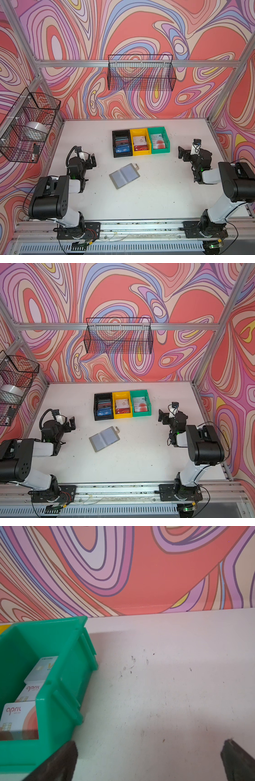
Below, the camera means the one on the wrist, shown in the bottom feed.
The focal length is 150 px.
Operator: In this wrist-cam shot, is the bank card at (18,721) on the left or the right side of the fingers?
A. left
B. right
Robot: A.
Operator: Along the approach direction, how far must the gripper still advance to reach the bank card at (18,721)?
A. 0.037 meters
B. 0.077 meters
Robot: B.
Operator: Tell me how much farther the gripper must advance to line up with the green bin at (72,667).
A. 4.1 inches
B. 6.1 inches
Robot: A.
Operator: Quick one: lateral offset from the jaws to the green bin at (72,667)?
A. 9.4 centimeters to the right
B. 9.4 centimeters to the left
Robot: B.
